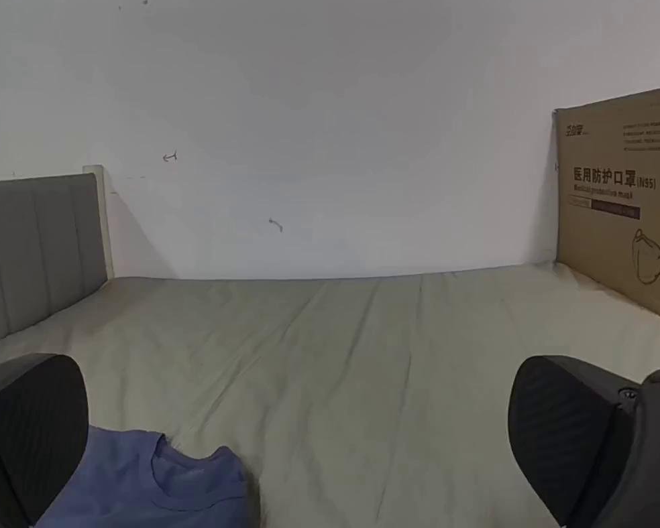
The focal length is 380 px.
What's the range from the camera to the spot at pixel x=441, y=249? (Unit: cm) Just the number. 117.8
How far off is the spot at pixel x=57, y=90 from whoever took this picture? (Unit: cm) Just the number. 103.6
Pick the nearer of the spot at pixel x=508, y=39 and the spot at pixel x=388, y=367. spot at pixel x=388, y=367
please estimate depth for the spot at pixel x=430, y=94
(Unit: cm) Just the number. 104.5
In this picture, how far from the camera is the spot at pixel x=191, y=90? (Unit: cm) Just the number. 104.6
